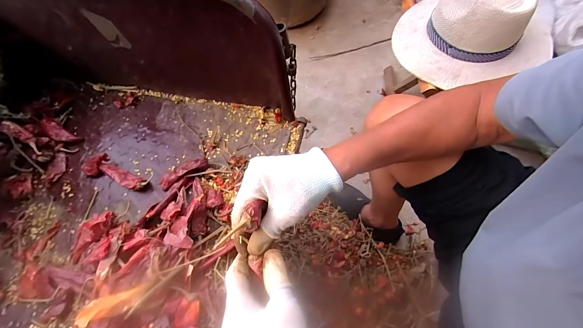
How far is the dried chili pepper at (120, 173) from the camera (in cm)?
43.8
